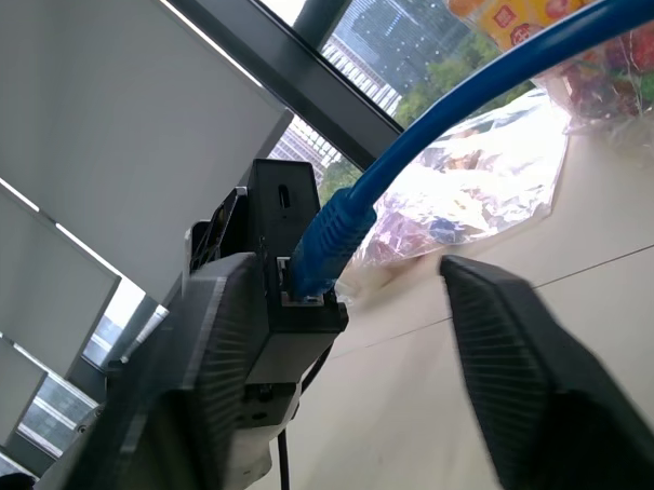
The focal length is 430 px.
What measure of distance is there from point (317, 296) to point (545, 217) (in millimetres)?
313

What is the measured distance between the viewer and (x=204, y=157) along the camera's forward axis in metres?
1.162

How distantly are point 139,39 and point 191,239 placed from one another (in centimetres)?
108.6

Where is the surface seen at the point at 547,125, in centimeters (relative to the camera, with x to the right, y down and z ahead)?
(22.3, -12.1, 43.4)

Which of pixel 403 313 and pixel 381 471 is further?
pixel 403 313

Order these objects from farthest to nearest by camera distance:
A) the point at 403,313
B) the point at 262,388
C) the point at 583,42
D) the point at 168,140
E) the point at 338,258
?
the point at 168,140, the point at 403,313, the point at 262,388, the point at 338,258, the point at 583,42

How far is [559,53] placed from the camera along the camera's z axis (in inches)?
2.71

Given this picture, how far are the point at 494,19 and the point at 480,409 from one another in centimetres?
32.0

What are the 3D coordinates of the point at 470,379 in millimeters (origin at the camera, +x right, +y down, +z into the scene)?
(29, 27, 86)

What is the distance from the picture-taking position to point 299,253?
105 millimetres

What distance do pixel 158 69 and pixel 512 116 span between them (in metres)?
0.921

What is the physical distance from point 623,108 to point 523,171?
11.7cm

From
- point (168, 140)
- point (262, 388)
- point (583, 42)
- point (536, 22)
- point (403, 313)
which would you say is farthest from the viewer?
point (168, 140)

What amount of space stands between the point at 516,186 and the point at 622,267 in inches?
7.47

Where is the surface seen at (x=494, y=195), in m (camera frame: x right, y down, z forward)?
(0.174, -0.051, 0.447)

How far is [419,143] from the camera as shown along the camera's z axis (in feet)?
0.265

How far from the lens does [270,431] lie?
7.31 inches

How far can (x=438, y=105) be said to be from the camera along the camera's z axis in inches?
3.04

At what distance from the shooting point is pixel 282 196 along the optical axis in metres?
0.135

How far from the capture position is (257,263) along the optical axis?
10.8 centimetres

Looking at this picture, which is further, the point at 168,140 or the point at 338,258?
the point at 168,140

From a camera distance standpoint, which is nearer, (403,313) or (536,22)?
(536,22)

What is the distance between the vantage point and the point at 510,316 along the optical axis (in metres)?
0.071
